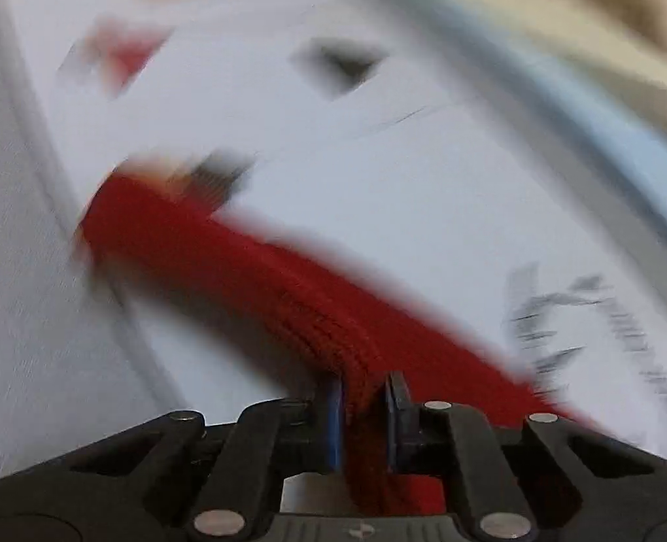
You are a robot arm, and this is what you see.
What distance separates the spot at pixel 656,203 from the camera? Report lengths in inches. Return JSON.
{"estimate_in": 15.1}
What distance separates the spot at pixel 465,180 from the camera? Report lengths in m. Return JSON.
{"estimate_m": 0.319}
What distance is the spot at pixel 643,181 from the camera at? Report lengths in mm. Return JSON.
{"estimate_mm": 388}
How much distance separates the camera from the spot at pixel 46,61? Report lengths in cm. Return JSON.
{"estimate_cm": 26.4}
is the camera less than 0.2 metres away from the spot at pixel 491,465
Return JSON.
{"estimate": true}
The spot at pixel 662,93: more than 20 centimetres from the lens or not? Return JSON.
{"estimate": true}
